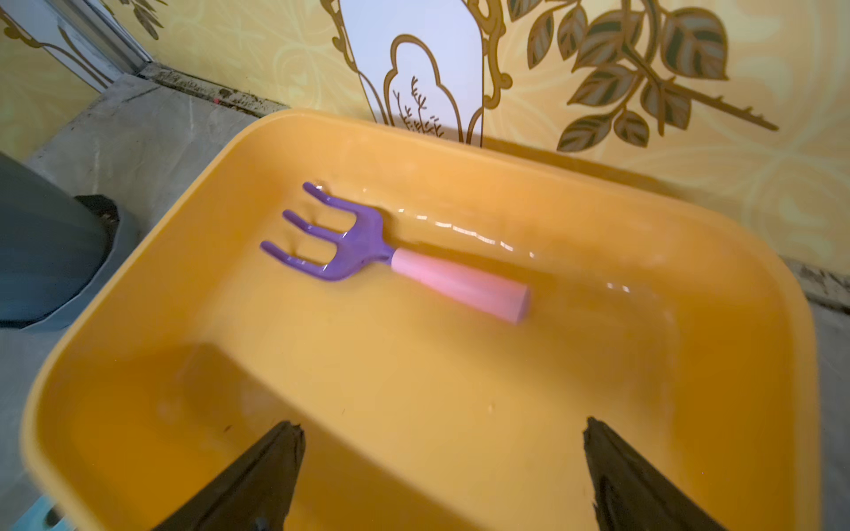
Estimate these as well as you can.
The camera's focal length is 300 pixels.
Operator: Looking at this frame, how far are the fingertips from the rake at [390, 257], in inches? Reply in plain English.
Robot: Looks like 5.9 inches.
